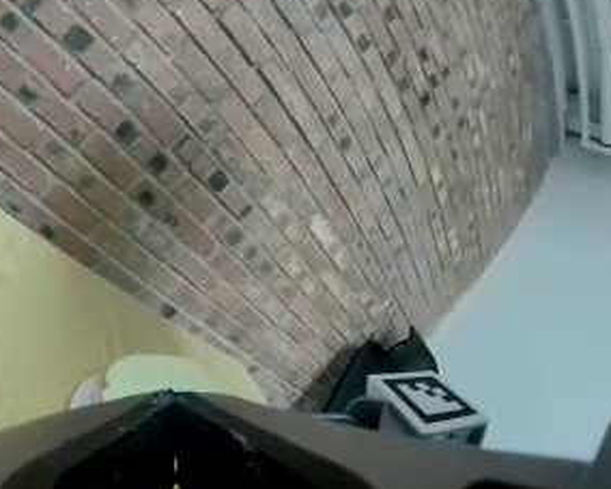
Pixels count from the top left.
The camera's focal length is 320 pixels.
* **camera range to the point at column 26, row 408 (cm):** 15.3
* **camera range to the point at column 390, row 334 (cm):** 142.8
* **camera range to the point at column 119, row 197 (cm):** 54.9
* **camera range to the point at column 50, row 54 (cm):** 37.3
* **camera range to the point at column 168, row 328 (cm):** 50.1
